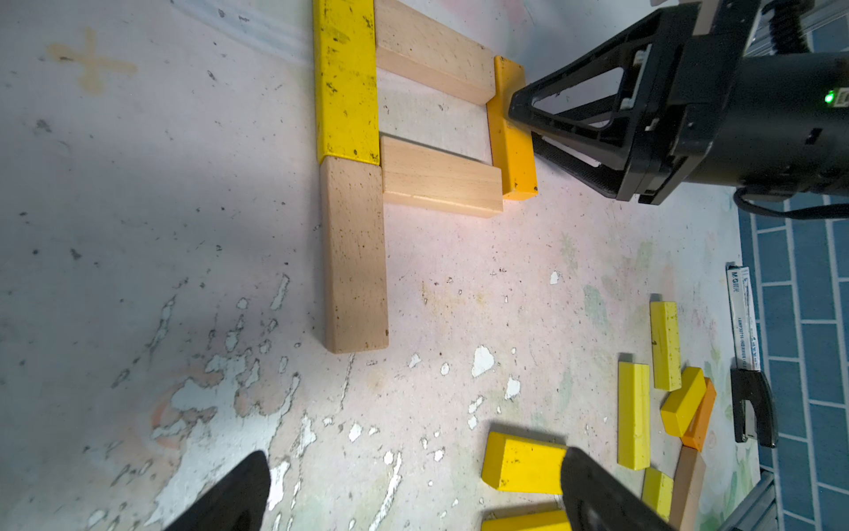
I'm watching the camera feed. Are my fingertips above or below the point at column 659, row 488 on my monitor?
above
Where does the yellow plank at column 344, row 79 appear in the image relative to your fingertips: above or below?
above
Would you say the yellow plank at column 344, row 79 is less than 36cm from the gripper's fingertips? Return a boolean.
true
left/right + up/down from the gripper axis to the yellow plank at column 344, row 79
3.5cm left and 10.6cm up
